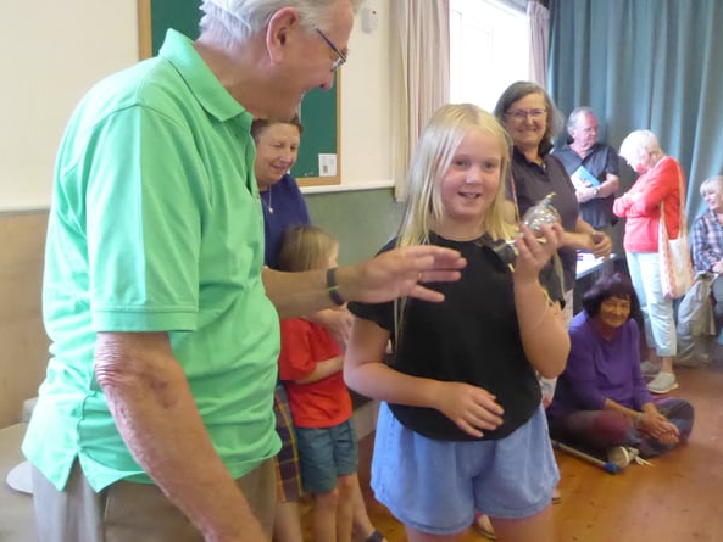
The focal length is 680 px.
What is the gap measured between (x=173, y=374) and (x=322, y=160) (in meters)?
2.24

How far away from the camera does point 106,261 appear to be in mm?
662

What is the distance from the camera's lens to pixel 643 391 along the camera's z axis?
3.14 m

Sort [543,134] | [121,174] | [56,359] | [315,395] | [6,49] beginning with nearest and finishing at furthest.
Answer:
[121,174]
[56,359]
[6,49]
[315,395]
[543,134]

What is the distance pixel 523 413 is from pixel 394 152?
87.8 inches

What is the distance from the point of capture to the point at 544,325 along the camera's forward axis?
1.24 metres

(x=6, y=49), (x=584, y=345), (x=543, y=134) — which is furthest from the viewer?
(x=584, y=345)

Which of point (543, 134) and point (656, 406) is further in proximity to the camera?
point (656, 406)

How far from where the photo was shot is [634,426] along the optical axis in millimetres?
3027

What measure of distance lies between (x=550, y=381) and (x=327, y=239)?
4.69 feet

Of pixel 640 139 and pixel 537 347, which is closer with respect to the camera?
pixel 537 347

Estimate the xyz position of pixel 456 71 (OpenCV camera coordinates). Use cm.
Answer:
(64, -134, 459)

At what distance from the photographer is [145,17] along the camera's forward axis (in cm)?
200

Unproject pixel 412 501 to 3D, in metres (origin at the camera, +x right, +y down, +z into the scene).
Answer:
(0.10, 0.44, 1.31)

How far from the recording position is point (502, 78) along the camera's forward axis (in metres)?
5.19

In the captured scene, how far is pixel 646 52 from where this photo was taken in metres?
5.01

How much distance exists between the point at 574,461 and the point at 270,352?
2457mm

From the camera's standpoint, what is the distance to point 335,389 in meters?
1.98

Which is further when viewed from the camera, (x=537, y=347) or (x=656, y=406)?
(x=656, y=406)

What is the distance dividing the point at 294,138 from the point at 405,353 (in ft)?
2.95

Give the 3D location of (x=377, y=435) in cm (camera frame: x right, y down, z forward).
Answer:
(3, 35, 147)

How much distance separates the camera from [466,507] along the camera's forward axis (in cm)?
130

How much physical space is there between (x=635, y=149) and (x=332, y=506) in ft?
10.5
